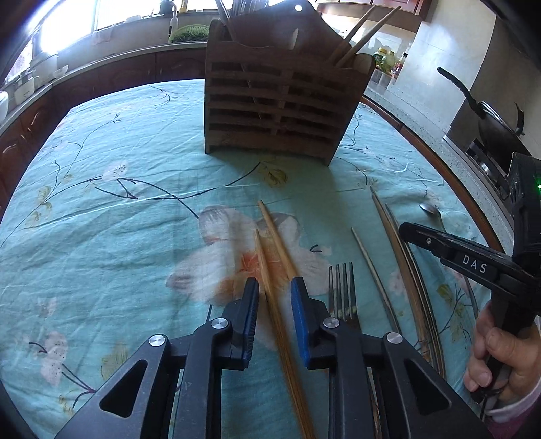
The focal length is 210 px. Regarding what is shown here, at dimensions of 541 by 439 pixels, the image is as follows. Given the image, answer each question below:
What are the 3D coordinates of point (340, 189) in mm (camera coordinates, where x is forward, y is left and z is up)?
(226, -77, 46)

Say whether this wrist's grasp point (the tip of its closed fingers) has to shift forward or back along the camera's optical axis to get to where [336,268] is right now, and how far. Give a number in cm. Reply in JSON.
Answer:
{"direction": "forward", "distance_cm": 3.3}

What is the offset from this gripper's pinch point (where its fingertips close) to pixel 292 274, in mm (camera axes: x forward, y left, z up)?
(21, -15, 3)

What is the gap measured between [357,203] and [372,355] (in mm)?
181

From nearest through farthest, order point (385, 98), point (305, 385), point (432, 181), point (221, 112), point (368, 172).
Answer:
1. point (305, 385)
2. point (221, 112)
3. point (368, 172)
4. point (432, 181)
5. point (385, 98)

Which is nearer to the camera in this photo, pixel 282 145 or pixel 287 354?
pixel 287 354

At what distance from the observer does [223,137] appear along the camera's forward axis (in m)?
0.205

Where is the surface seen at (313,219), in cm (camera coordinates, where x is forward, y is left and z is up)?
(19.0, -3.7, 1.0)

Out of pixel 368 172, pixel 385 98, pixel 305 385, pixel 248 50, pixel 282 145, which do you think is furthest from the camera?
pixel 385 98

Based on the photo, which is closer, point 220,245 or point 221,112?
point 220,245

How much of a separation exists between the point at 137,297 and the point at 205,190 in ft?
0.363

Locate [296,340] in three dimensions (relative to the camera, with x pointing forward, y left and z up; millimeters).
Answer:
(125, -15, -72)

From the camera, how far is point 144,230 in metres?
0.148

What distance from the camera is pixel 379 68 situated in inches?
28.33

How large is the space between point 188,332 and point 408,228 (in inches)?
8.27

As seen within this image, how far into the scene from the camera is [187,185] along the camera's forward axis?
18.5 cm

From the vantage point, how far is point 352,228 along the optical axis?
0.193m

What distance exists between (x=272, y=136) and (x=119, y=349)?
0.236 meters

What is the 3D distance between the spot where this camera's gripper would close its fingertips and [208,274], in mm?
45

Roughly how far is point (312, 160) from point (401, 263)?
0.517 feet

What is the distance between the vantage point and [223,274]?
142 millimetres

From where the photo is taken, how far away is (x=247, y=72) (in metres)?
0.150

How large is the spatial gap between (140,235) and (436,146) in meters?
0.562

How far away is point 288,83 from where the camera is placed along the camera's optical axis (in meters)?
0.161

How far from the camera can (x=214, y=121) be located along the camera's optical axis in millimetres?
187

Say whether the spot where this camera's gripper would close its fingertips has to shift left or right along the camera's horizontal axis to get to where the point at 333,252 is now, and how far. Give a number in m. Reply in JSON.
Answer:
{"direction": "right", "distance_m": 0.051}

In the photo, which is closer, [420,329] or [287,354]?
[287,354]
